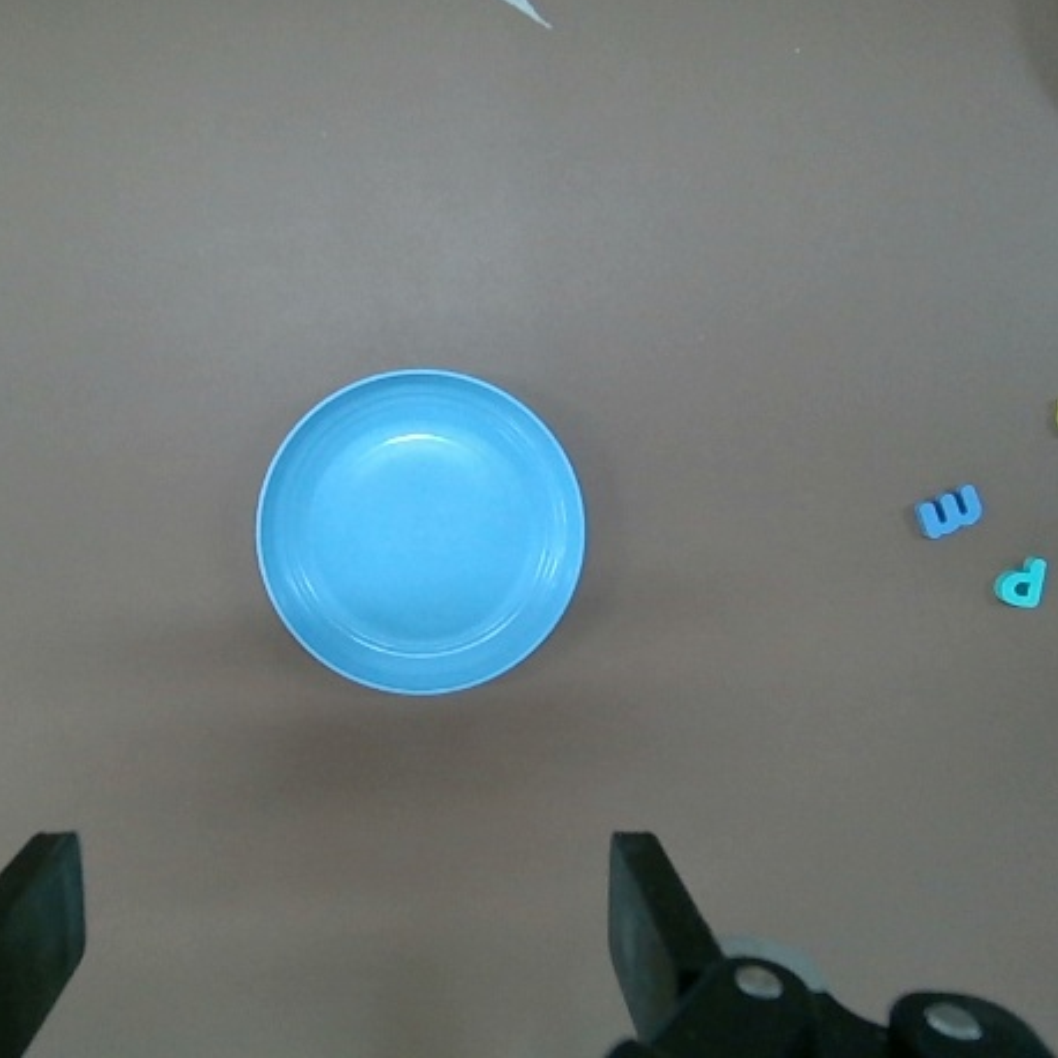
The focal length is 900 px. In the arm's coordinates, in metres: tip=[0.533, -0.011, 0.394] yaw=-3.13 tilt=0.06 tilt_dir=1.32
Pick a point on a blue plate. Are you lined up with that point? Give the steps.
Blue plate: pixel (421, 502)
Going straight down, the gripper lands at: (397, 521)
Offset right in the image: about 0.014 m
Offset up in the image: about 0.012 m
Image right, in the arm's axes = (cos(yaw), sin(yaw)) = (cos(-3.13), sin(-3.13)) = (-1.000, -0.012)
Image up, in the arm's axes = (-sin(yaw), cos(yaw)) = (0.012, -1.000)
Move = offset right * image right + offset up * image up = 0.014 * (-1.000, -0.012) + 0.012 * (0.012, -1.000) = (-0.014, -0.012) m
Goal = tip + move = (0.533, -0.011) + (-0.014, -0.012) = (0.519, -0.023) m
Length of the move = sqrt((-0.014)^2 + (-0.012)^2) = 0.018 m
Lined up (within 0.02 m)? 0.018 < 0.02, so yes
